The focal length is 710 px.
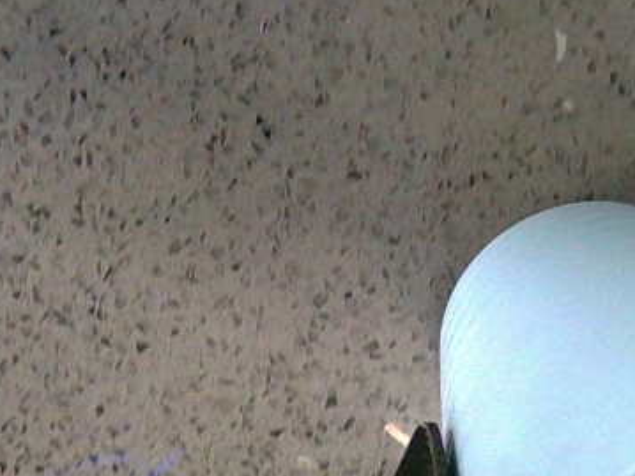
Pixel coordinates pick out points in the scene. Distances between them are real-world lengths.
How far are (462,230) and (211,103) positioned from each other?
0.059m

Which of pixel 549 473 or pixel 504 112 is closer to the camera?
pixel 549 473

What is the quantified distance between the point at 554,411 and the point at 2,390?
121 mm

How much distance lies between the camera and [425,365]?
0.153 m

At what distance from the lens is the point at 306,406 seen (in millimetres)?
152

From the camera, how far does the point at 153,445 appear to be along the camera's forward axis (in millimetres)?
152

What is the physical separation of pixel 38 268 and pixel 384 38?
0.086 m

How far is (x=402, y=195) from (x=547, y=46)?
0.147 feet

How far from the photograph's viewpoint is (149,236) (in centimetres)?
15.1

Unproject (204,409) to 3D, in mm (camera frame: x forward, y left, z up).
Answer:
(152, 24, -37)

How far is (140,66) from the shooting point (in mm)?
150

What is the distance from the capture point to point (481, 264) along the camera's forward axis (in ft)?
0.467

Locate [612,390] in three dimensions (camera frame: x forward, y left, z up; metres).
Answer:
(0.066, -0.029, -0.015)

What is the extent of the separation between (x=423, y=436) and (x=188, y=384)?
7.4cm

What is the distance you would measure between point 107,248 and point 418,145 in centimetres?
6.8

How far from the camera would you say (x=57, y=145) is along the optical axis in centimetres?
15.0

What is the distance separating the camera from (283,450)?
0.153 m

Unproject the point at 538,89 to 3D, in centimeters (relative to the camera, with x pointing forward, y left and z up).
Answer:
(15.2, -4.8, 3.2)

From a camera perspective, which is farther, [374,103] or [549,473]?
[374,103]

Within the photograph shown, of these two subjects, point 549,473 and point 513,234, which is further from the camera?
point 513,234

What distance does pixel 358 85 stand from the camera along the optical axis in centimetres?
15.1
